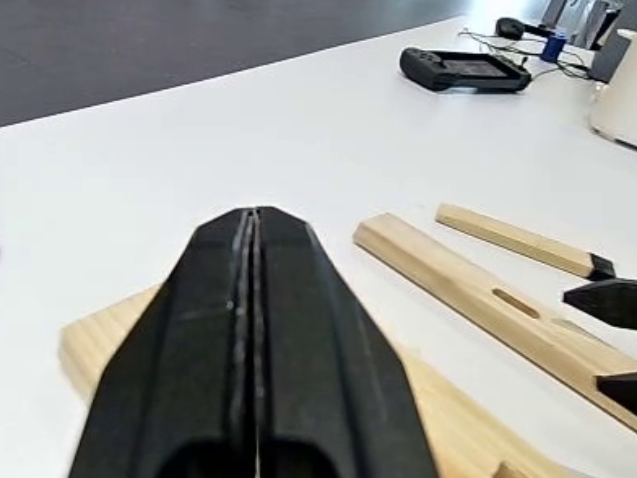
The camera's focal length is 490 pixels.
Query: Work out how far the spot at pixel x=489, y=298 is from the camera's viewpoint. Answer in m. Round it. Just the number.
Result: 0.34
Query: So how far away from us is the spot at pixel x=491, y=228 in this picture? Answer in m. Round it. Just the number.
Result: 0.44
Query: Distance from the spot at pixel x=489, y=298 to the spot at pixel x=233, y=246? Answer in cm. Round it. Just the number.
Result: 30
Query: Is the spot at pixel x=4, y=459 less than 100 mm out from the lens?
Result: no
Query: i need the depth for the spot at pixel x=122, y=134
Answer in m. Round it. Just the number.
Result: 0.44
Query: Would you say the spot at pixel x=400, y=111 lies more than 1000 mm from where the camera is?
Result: no
